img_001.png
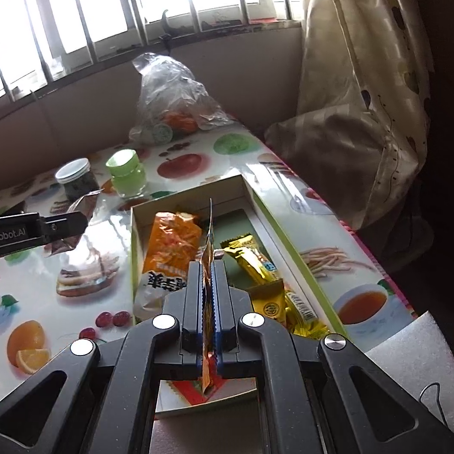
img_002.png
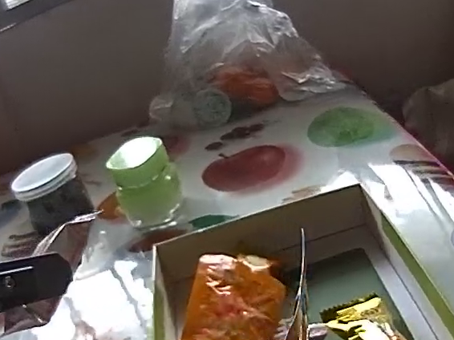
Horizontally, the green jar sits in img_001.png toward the left.
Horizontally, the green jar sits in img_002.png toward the left.
